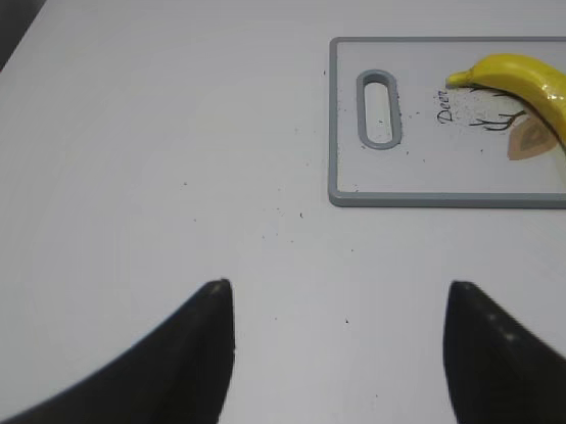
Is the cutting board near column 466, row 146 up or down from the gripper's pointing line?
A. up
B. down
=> B
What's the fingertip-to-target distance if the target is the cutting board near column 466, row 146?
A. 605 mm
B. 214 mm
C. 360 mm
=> C
